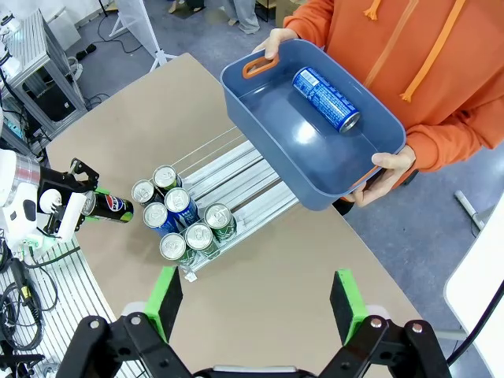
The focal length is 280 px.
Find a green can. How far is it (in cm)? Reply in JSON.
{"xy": [219, 218], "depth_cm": 53.1}
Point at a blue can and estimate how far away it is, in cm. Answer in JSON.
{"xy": [158, 220], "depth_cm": 53.1}
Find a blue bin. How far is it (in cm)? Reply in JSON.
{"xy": [323, 163], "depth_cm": 49.6}
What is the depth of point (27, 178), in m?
0.323
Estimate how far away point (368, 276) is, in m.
0.618
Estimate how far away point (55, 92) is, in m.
1.665
